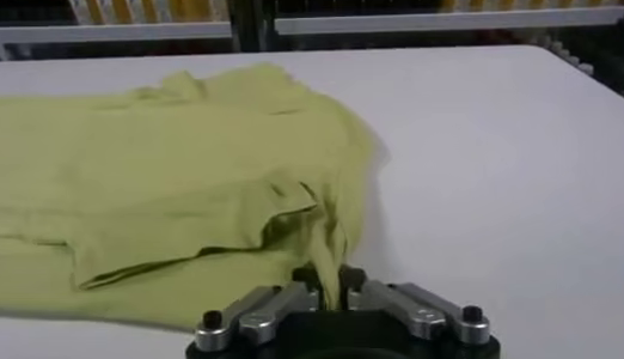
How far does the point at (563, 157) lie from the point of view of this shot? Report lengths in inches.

I'd say 13.2in.

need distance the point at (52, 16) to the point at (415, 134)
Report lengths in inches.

About 44.3in, straight-line.

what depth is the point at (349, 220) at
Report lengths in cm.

About 26.8cm.

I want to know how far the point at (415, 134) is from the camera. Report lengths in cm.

About 37.6cm from the camera.

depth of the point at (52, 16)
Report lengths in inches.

Somewhere near 42.3in.

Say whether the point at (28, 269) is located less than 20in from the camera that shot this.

yep

